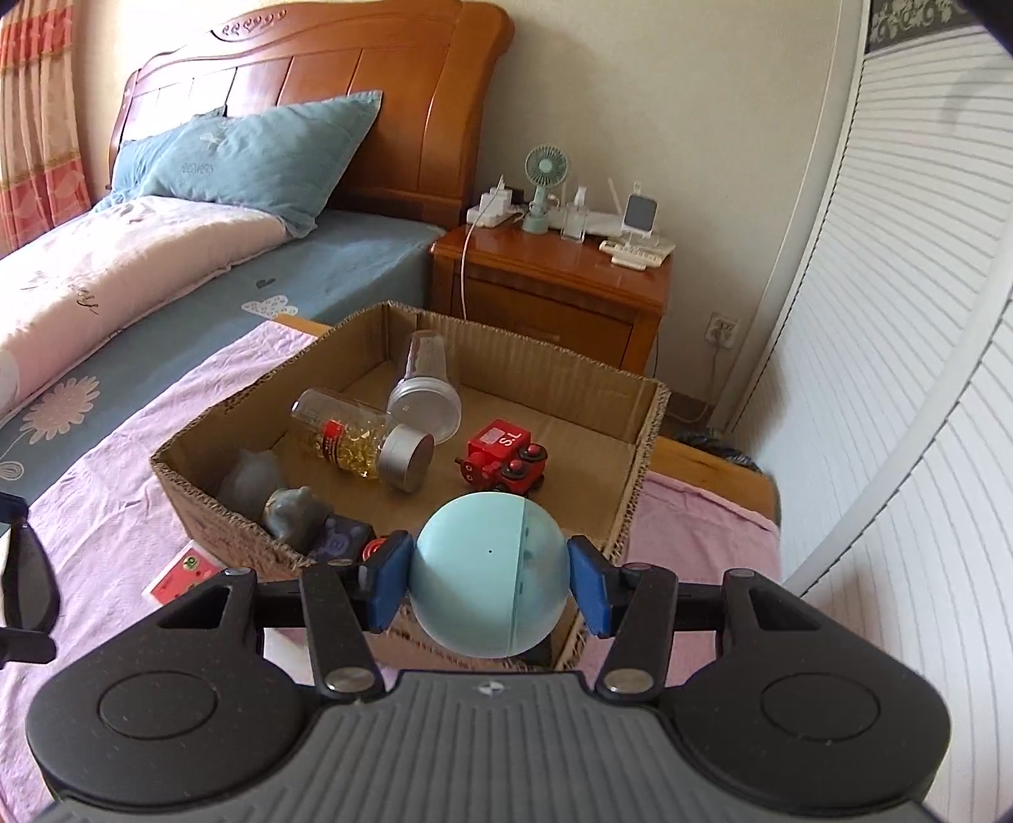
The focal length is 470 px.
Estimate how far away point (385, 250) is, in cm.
88.2
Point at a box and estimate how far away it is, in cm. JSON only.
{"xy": [209, 506], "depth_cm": 20.4}
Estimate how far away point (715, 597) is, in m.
0.09
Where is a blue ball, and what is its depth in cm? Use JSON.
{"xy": [485, 573], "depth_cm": 11.3}
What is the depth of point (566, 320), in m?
0.89
